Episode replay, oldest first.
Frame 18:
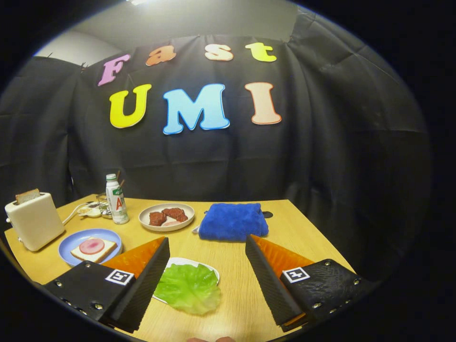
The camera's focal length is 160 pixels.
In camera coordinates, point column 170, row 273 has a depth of 0.22 m.
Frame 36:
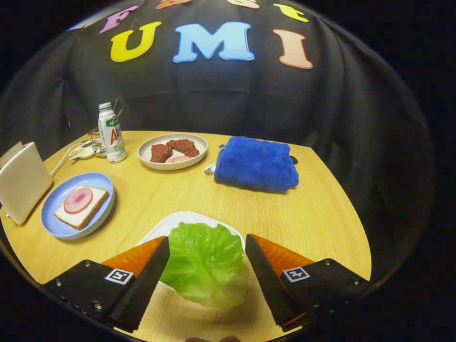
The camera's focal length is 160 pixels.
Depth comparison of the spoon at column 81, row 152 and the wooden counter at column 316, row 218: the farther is the spoon.
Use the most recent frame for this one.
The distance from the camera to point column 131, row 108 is 0.62 m.
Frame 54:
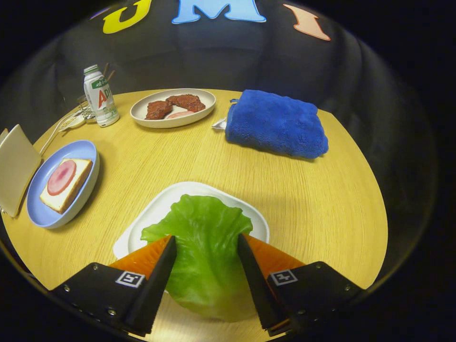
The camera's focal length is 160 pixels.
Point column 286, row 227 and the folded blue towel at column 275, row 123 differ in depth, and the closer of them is point column 286, row 227.
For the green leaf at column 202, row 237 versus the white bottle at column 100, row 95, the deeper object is the white bottle.
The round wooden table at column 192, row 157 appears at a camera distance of 0.24 m.
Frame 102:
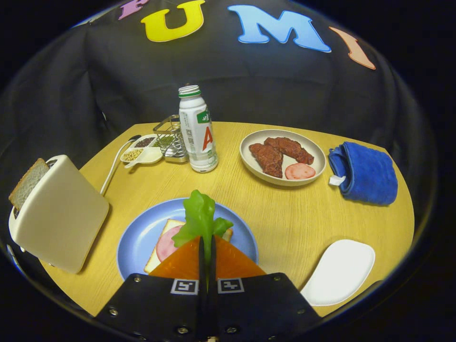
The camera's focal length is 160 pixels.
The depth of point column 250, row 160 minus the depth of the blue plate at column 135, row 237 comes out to 0.17 m.
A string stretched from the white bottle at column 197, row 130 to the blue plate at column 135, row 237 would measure 0.24 m.
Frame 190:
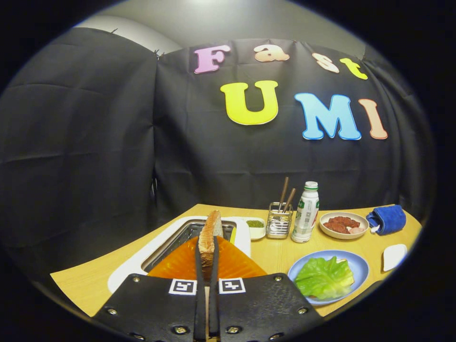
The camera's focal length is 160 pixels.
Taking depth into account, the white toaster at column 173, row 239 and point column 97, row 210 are 0.65 m apart.
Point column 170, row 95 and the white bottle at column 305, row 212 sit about 1.00 m from each other.
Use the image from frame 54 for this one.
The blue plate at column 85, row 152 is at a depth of 0.20 m.
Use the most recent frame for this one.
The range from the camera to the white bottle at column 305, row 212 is 0.38 m.
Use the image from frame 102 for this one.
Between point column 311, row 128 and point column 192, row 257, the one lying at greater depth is point column 311, row 128.
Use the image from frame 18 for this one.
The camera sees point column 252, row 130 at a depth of 0.77 m.
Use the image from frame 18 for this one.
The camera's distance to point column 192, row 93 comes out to 0.74 m.
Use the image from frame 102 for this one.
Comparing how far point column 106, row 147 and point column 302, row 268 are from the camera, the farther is point column 106, row 147.
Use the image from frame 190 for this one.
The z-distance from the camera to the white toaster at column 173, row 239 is 0.19 m.
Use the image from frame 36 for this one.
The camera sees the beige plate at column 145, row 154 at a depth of 0.41 m.
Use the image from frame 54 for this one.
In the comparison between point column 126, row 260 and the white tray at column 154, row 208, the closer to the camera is point column 126, row 260.
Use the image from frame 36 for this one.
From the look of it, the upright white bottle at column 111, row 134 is 0.33 m from the camera.
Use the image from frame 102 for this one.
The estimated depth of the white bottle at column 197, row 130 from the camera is 0.27 m.
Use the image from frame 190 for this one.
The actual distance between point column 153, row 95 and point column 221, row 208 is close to 0.94 m.
